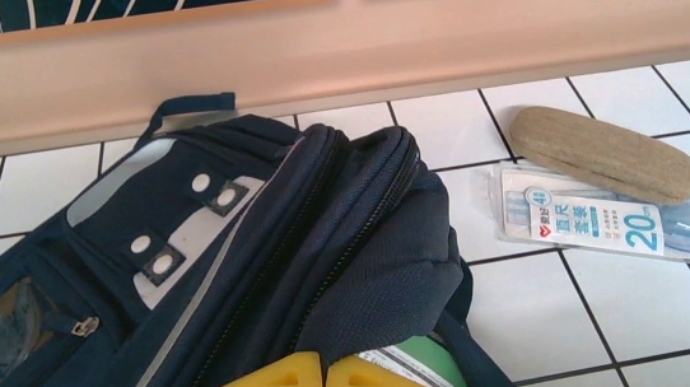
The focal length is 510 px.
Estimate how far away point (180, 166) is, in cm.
39.7
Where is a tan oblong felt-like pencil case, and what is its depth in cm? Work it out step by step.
Position in the image: (604, 154)
Edges: (595, 185), (613, 124)
Size in pixels = √((613 − 595)² + (185 − 124)²) = 64 px
True size ≈ 5.9 cm
Distance from the camera = focal length × true size ÷ size in pixels = 510 × 5.9 ÷ 64 = 47.0 cm
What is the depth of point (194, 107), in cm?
53.0
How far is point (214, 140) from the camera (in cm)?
41.4
